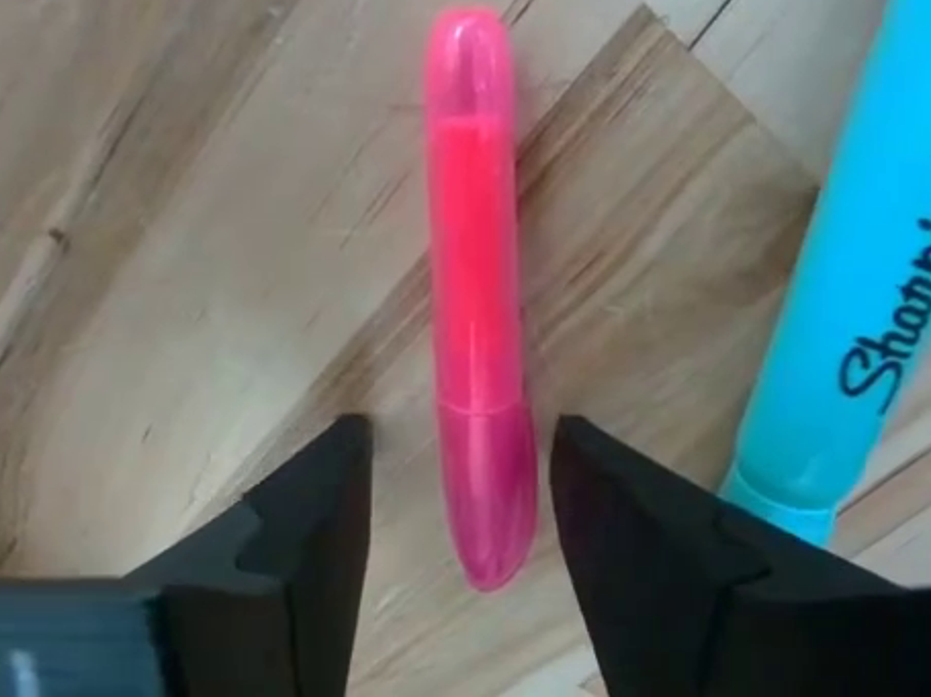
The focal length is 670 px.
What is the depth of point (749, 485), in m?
0.085
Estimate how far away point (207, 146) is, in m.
0.084
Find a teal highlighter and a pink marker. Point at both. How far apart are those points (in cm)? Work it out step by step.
Teal highlighter: pixel (876, 268), depth ≈ 6.8 cm
Pink marker: pixel (473, 289), depth ≈ 8.5 cm
Offset in the image plane ≈ 4.0 cm
Depth offset = 8.5 − 6.8 = 1.7 cm
Straight-line distance = √(offset in the image plane² + depth offset²) = √(4.0² + 1.7²) = 4.3 cm
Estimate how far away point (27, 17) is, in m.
0.077
